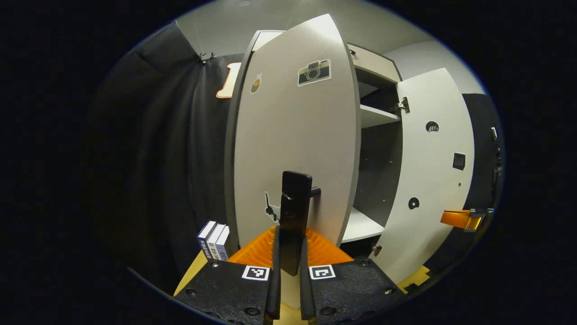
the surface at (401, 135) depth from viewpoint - 36.2 centimetres.
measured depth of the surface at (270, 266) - 7.1 centimetres.
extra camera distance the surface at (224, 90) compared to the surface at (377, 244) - 27.3 centimetres.
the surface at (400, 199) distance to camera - 34.4 centimetres.
